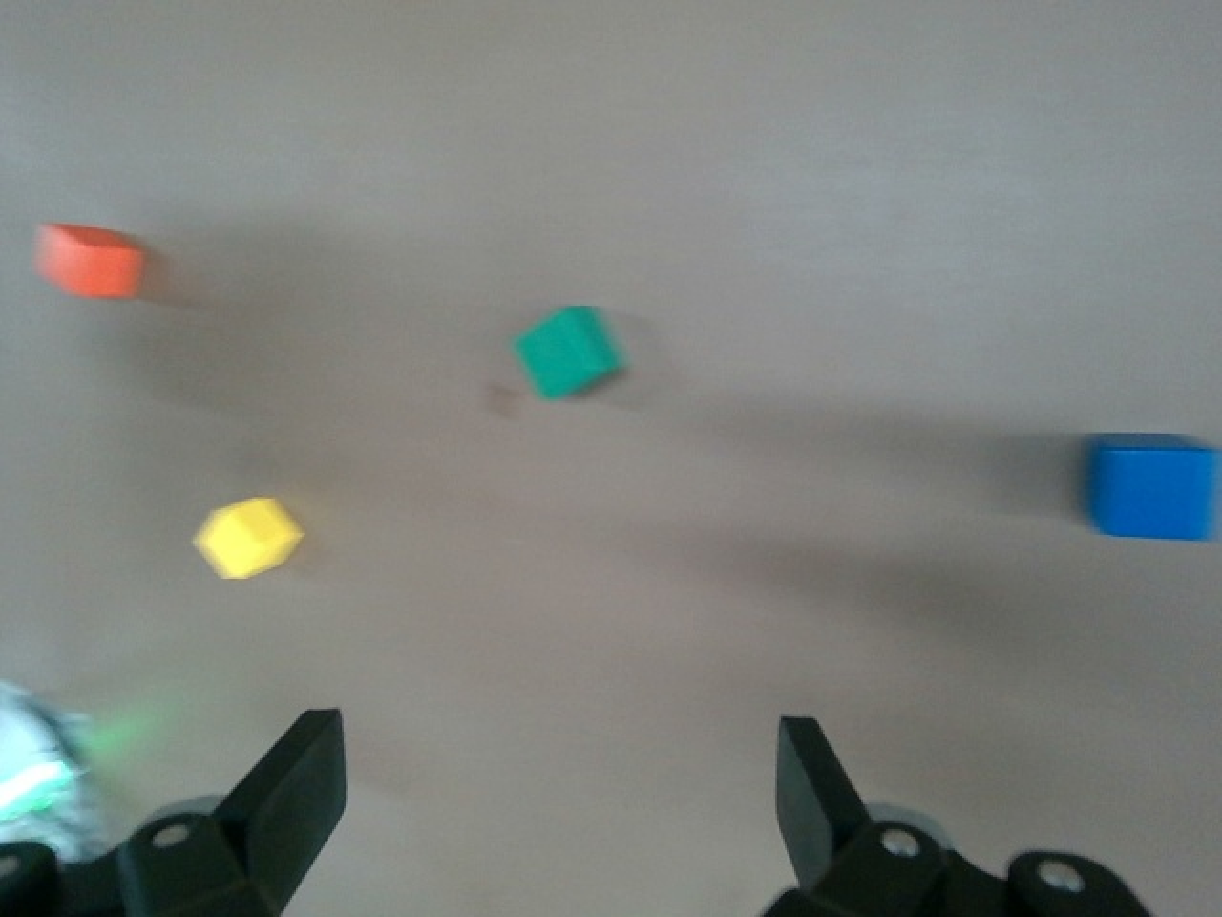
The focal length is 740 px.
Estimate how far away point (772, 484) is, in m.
0.518
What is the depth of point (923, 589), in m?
0.493
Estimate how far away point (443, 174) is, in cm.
56.4
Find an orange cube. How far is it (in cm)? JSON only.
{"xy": [90, 262], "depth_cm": 67.2}
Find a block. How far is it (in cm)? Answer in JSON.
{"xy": [249, 535], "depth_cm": 66.5}
